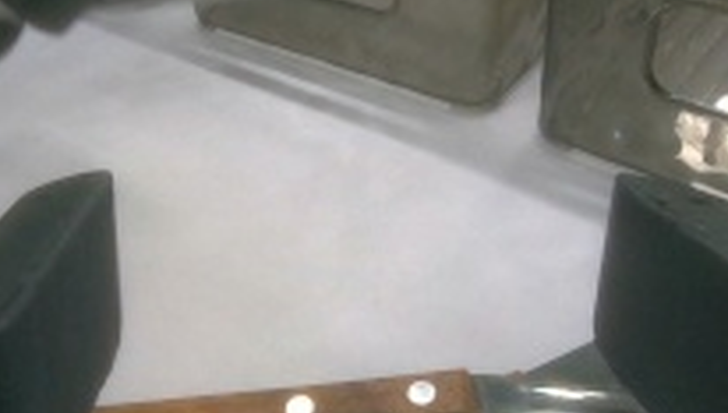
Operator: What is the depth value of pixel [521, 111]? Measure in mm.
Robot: 275
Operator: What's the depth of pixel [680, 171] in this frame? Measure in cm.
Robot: 23.2
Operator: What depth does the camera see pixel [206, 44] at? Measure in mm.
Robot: 330
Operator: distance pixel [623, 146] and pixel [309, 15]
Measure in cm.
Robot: 12.5
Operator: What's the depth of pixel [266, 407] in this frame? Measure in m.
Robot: 0.172
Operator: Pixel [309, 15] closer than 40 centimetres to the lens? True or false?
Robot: True.
